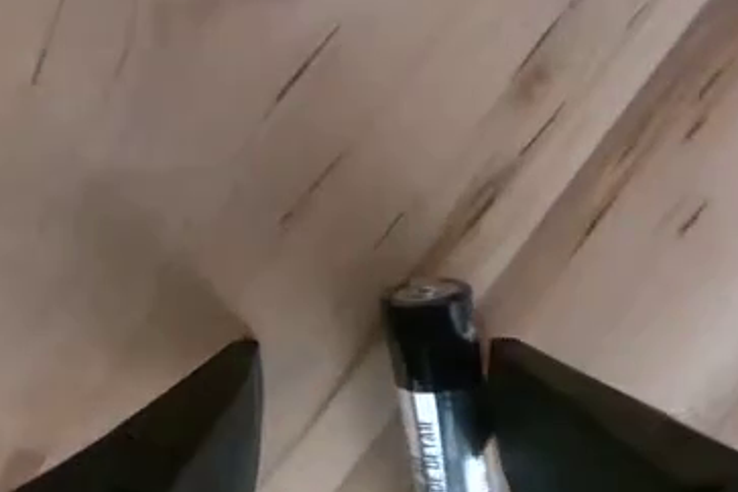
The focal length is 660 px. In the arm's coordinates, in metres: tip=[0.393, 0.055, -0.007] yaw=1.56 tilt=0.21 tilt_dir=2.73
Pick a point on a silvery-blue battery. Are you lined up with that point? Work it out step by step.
Silvery-blue battery: at (434, 340)
Where the gripper would land: (383, 368)
Gap right in the image ≈ 0.006 m
Gap up in the image ≈ 0.007 m
Image right, in the arm's axes = (cos(yaw), sin(yaw)) = (cos(1.56), sin(1.56)) = (0.011, 1.000)
Image up, in the arm's axes = (-sin(yaw), cos(yaw)) = (-1.000, 0.011)
Move = gap right · image right + gap up · image up = 0.006 · (0.011, 1.000) + 0.007 · (-1.000, 0.011) = (-0.007, 0.006) m
Goal = tip + move = (0.393, 0.055) + (-0.007, 0.006) = (0.386, 0.061) m
Length of the move = √((-0.007)² + 0.006²) = 0.009 m
Lined up (within 0.02 m)? 0.009 < 0.02, so yes
